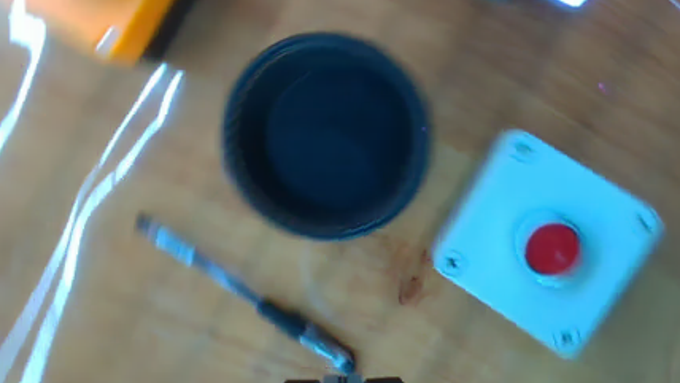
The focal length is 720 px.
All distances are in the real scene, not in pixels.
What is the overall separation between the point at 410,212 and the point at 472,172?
0.04 meters

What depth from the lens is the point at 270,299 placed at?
0.36 meters

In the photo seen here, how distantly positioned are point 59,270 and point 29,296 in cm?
2.0

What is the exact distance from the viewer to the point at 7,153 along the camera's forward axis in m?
0.35

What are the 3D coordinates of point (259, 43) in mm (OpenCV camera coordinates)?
(-38, -71, 345)

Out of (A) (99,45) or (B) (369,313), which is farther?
(B) (369,313)

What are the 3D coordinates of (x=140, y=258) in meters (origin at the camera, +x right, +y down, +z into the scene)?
(-0.098, 0.033, 0.357)

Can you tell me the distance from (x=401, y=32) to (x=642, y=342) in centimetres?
19.2

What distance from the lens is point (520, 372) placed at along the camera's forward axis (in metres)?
0.35

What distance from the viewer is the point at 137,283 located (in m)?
0.36

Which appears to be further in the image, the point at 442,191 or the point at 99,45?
the point at 442,191

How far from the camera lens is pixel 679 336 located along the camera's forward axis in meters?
0.35

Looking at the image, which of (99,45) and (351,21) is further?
(351,21)

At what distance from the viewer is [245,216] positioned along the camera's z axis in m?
0.35

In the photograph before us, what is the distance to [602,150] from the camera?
34.4 centimetres

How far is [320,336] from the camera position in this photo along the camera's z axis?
1.172 ft

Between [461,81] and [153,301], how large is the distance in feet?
0.61
